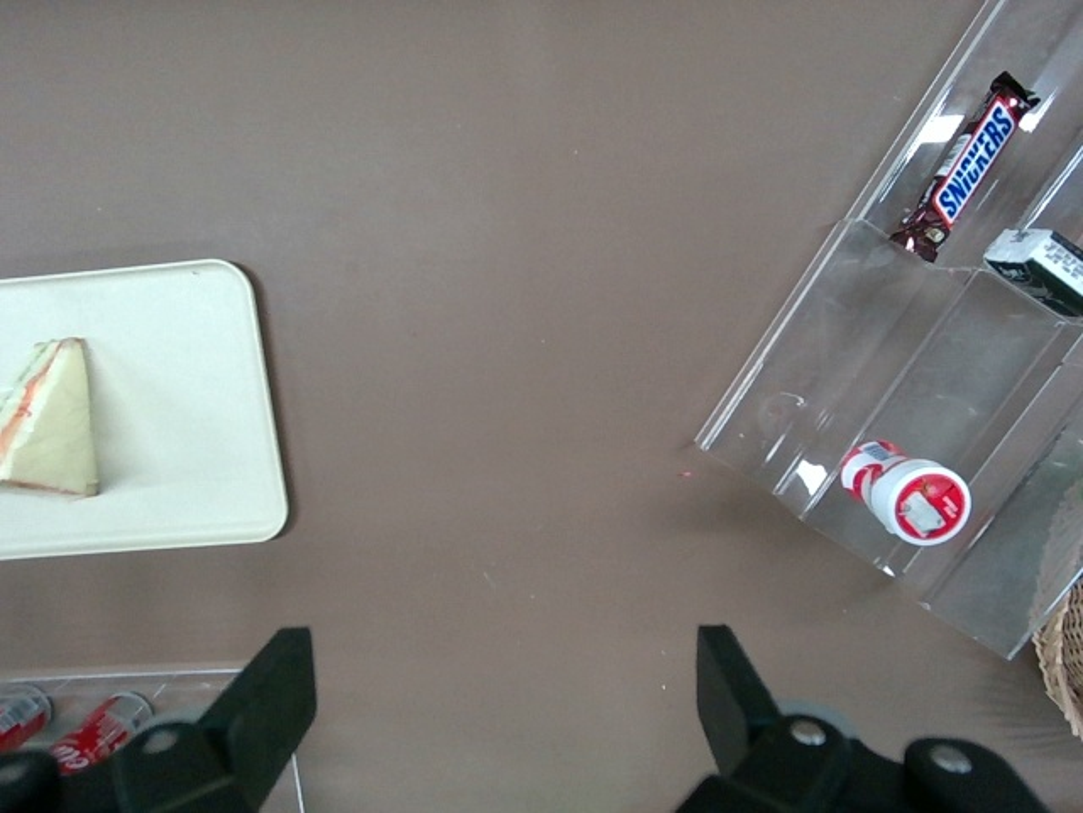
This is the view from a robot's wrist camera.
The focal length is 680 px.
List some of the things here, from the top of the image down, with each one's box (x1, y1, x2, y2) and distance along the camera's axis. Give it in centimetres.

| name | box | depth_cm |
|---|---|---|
| white rectangular tray | [0, 259, 288, 559] | 61.9 |
| white red plastic bottle | [839, 440, 971, 547] | 39.2 |

